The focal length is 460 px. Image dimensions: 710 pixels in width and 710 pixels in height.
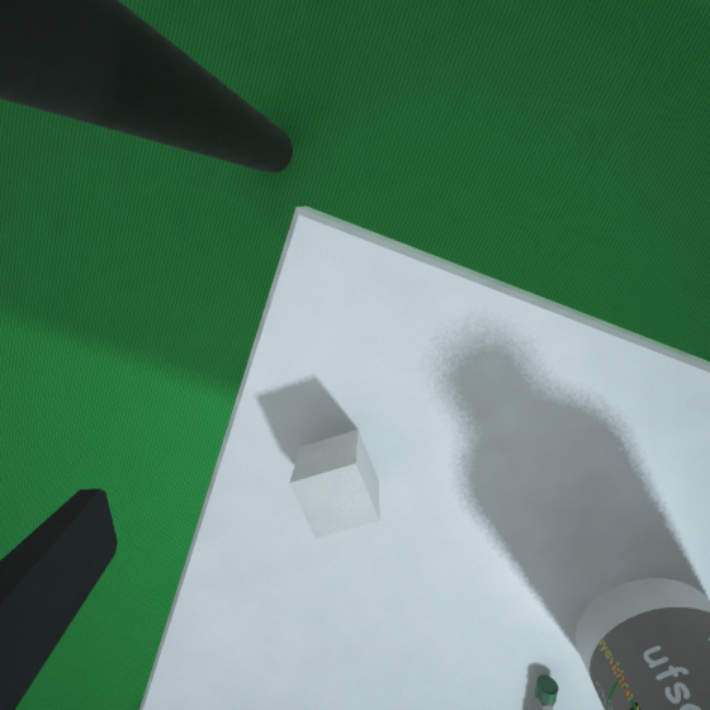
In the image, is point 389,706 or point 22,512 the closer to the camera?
point 389,706

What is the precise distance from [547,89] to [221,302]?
0.802 meters

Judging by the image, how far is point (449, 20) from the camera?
2.831 ft

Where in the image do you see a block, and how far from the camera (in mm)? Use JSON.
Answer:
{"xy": [336, 484], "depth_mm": 160}

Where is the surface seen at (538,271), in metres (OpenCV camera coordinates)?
(0.400, -0.181, 1.003)

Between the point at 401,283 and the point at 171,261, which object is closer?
the point at 401,283

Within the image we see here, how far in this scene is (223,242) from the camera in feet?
3.309

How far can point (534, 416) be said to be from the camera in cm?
17.6

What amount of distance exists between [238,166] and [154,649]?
141.8 cm

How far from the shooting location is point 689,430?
0.576ft

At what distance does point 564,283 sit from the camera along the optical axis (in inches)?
39.69

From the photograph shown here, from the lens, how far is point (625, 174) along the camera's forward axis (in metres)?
0.934

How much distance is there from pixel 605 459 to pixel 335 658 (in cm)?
15.5

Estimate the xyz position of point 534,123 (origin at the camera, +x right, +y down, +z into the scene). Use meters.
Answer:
(0.356, -0.459, 0.912)

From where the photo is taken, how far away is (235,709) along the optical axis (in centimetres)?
23.4

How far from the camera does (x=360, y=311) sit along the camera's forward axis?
6.53 inches

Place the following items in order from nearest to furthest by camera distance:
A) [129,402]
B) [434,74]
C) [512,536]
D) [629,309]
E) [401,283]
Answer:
[401,283] → [512,536] → [434,74] → [629,309] → [129,402]

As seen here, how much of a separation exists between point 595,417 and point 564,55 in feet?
3.170
